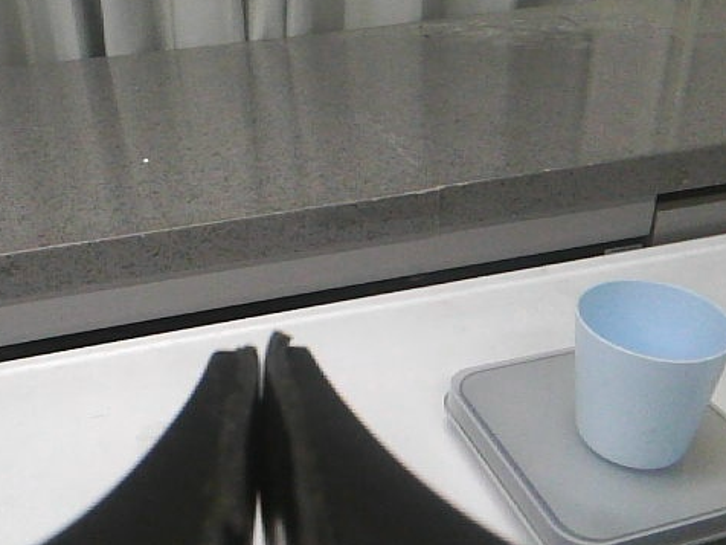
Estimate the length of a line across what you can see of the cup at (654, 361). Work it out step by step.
Actual size ≈ 9.9 cm
Edge pixels: (654, 283), (654, 467)
Size in pixels = 467 - 283 = 184 px
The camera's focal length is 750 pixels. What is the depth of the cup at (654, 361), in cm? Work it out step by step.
Depth = focal length × actual size / size in pixels = 750 × 9.9 / 184 = 40.4 cm
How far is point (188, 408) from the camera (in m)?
0.10
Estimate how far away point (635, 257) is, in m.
0.69
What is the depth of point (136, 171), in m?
0.70
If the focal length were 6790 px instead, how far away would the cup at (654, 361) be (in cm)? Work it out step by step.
Depth = focal length × actual size / size in pixels = 6790 × 9.9 / 184 = 365.3 cm
